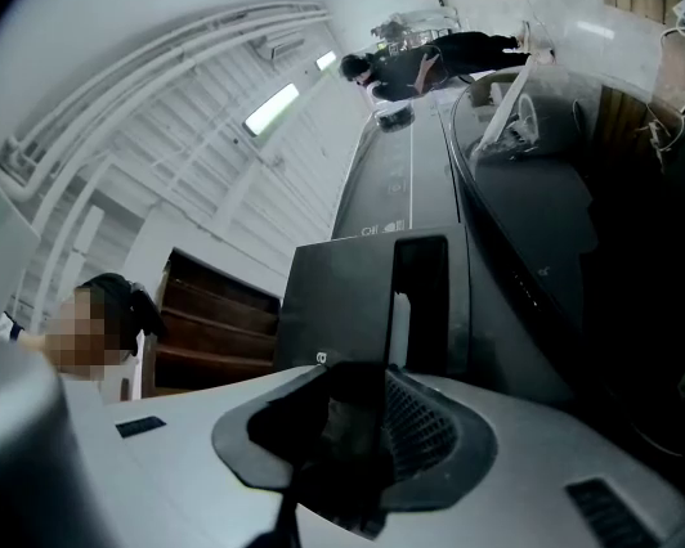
### Figure out whether the spot at pixel (205, 205) or the spot at pixel (294, 197) is nearer the camera.
The spot at pixel (205, 205).

### Depth reading at the spot at pixel (383, 124)?
0.27 m.

### What is the Euclidean distance between the spot at pixel (216, 219) and the spot at pixel (379, 149)?
1.91 m.

### Find the distance between the spot at pixel (216, 219) and the camera.
1.65 m.

